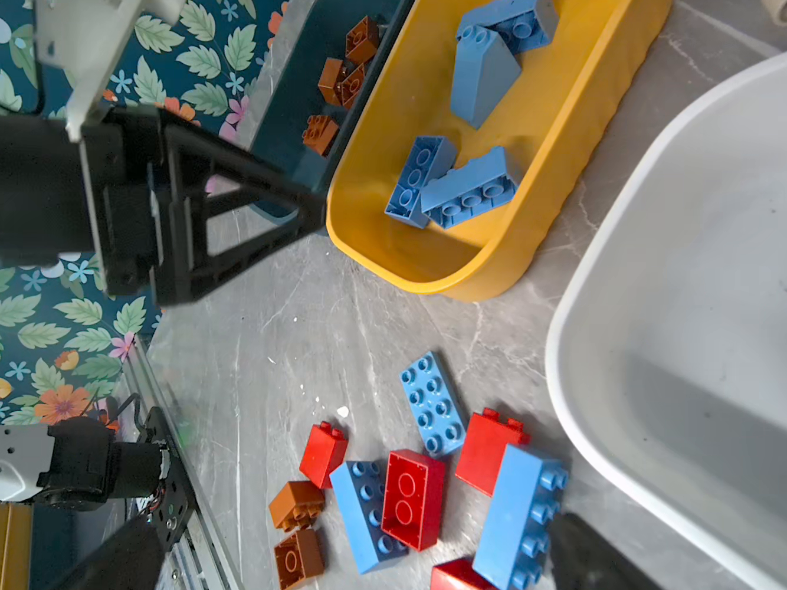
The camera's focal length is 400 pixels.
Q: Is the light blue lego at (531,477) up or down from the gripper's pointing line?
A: down
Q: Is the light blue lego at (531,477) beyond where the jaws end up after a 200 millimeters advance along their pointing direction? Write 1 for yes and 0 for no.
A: 0
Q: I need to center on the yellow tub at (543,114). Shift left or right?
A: right
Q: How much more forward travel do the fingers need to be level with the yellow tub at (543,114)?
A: 24 centimeters
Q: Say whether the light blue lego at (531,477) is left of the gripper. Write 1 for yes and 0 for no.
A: 0
